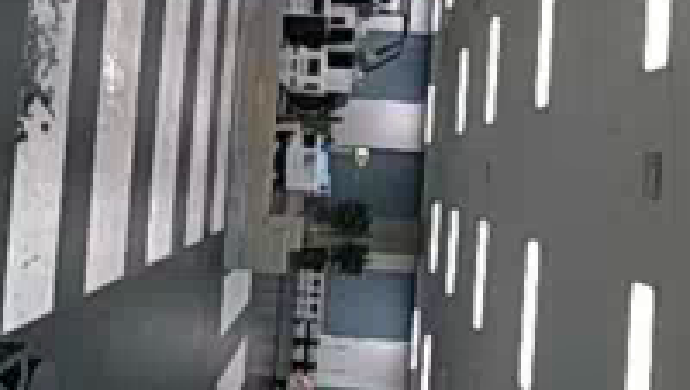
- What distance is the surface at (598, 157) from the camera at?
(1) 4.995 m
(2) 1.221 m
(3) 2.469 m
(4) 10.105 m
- (1)
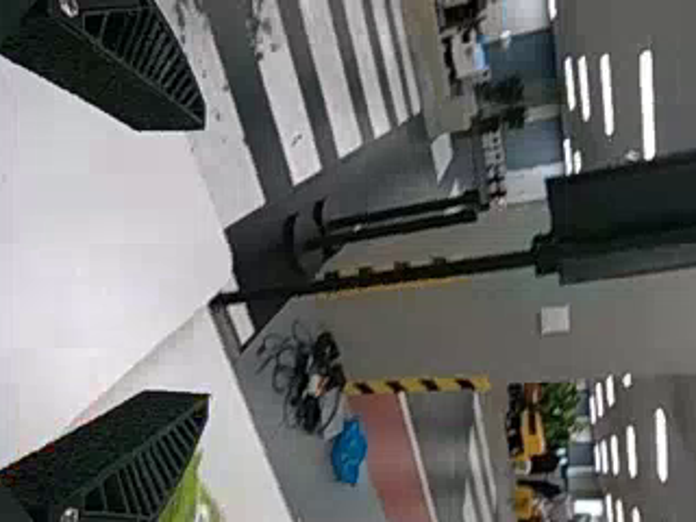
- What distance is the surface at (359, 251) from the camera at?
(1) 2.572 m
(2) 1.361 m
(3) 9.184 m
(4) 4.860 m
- (1)
